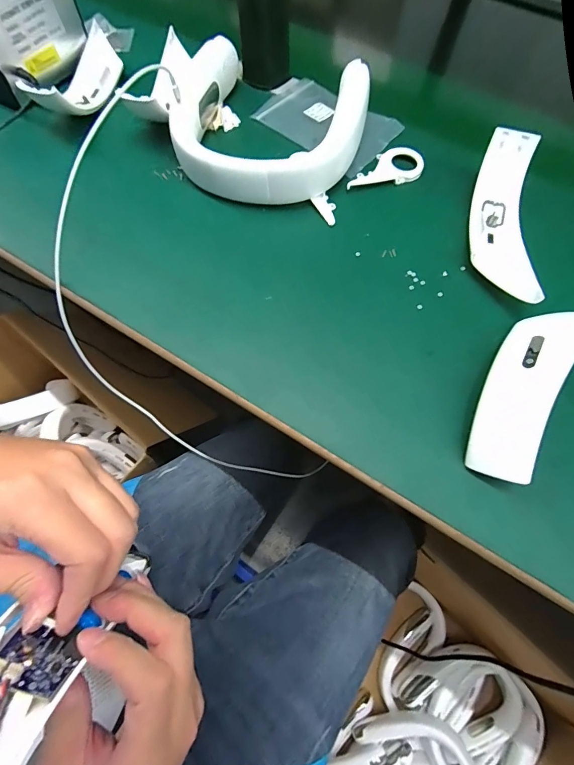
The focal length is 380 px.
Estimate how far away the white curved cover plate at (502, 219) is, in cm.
35.2
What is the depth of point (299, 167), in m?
0.37
